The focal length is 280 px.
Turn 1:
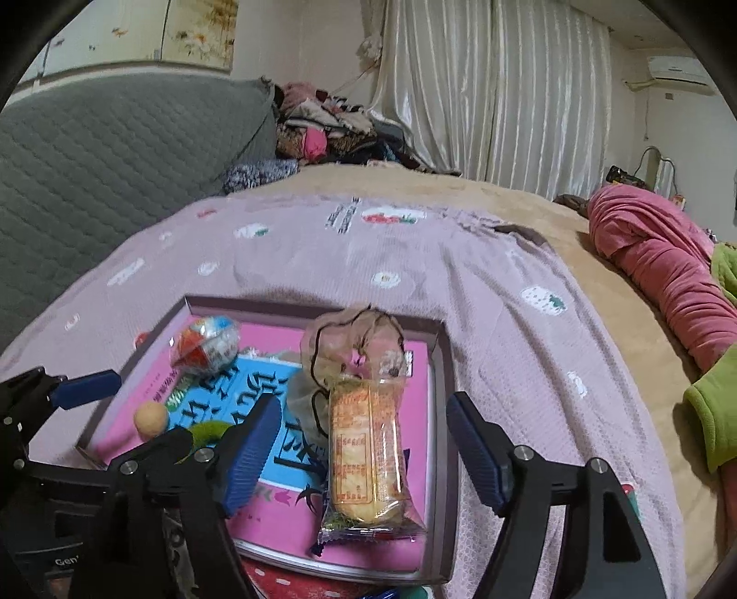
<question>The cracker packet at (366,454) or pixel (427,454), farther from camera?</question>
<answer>pixel (427,454)</answer>
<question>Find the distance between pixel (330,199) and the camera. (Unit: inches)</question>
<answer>~26.6 inches</answer>
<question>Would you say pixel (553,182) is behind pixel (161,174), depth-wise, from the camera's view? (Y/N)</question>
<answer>Y</answer>
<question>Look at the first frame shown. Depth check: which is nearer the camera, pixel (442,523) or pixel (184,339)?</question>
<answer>pixel (442,523)</answer>
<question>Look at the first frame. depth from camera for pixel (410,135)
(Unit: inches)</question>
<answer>~76.8 inches</answer>
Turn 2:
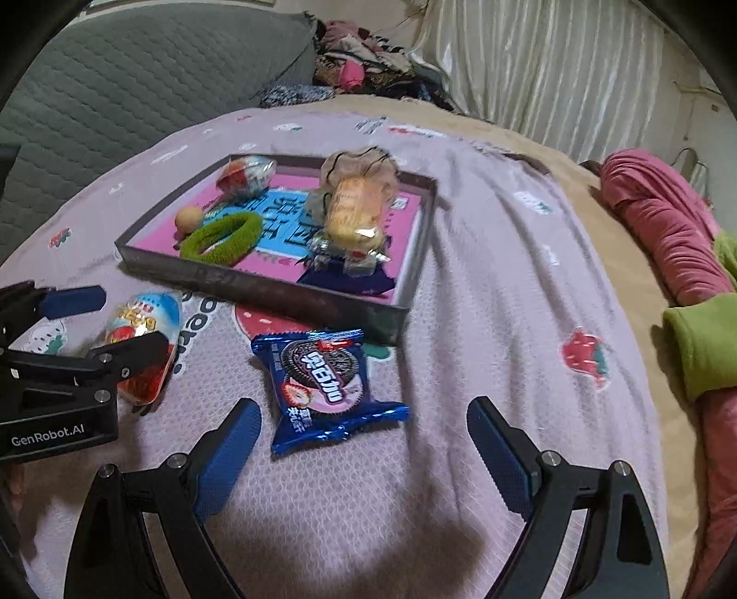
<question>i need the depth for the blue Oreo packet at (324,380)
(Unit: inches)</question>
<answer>~5.6 inches</answer>
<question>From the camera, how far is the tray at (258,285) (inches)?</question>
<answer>~7.3 inches</answer>
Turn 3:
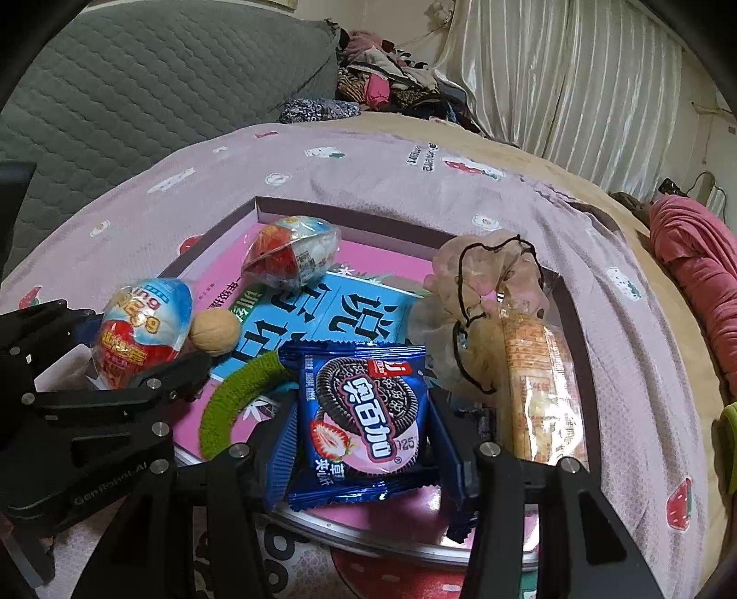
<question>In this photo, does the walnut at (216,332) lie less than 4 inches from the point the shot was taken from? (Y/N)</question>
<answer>N</answer>
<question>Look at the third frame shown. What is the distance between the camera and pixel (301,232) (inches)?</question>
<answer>~7.0 inches</answer>
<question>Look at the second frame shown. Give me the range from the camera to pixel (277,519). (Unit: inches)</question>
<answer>~4.2 inches</answer>
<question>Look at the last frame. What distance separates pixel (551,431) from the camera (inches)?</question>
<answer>~3.6 inches</answer>
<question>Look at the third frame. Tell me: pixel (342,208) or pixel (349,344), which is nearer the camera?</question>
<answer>pixel (349,344)</answer>
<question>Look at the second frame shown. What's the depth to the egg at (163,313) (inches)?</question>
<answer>~5.6 inches</answer>
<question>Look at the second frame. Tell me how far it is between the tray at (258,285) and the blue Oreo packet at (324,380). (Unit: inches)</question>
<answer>~3.5 inches</answer>
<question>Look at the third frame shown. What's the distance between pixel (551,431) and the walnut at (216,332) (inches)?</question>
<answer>~6.9 inches</answer>
